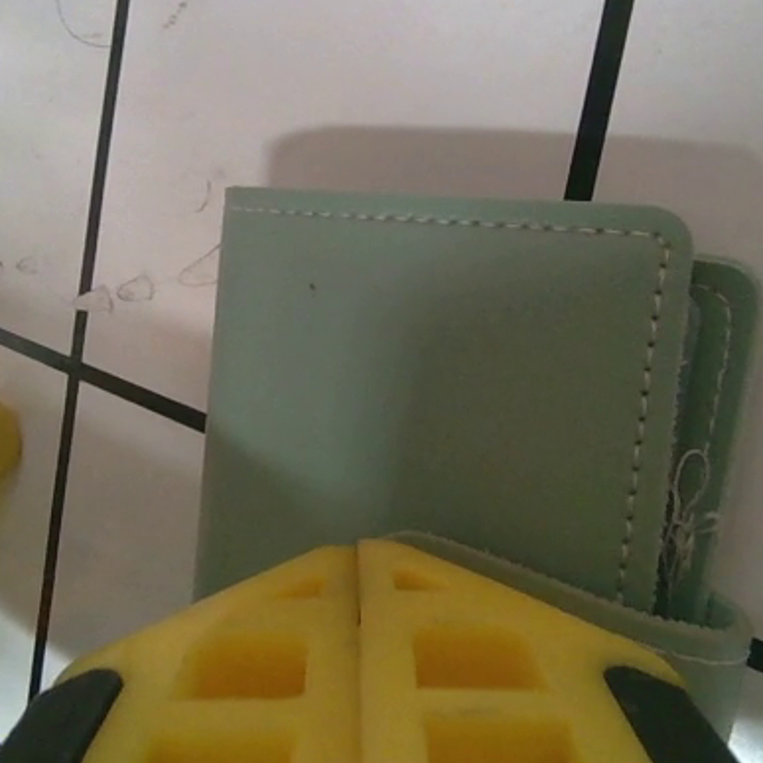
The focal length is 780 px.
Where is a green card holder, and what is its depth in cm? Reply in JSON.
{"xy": [501, 381], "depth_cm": 9.6}
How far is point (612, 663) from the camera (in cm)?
6.3
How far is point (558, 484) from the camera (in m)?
0.09
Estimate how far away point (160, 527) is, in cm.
15.6
